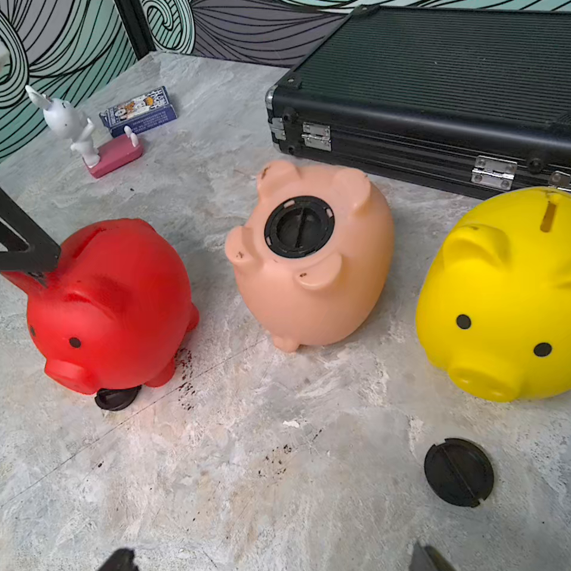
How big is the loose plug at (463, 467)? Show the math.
Real size ≈ 3.9 cm
Edge pixels: (436, 495), (482, 449)
Size in the image = √((482 - 436)² + (495 - 449)²) = 65 px
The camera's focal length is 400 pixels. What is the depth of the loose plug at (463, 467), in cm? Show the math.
Depth = focal length × real size / size in the image = 400 × 3.9 / 65 = 24.0 cm
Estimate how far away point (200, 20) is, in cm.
66.0
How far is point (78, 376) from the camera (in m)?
0.268
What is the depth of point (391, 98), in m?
0.364
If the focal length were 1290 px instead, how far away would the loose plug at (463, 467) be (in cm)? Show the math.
Depth = focal length × real size / size in the image = 1290 × 3.9 / 65 = 77.4 cm
